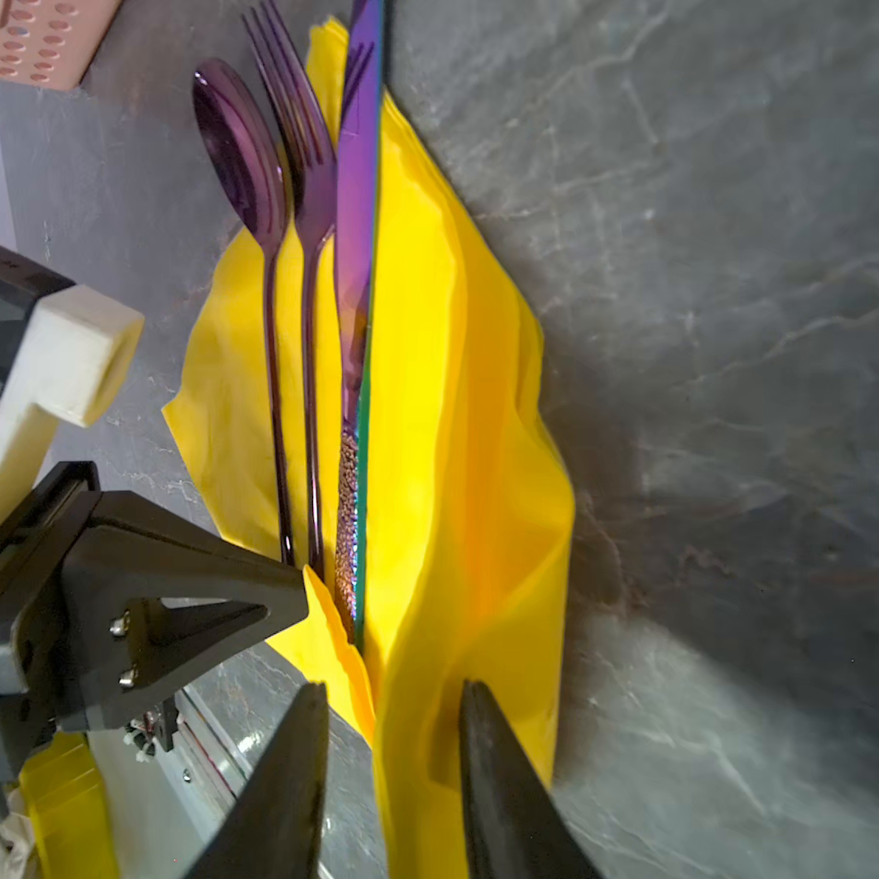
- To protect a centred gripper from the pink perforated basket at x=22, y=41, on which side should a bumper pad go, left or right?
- Left
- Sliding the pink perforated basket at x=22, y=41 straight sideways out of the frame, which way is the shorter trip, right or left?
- Left
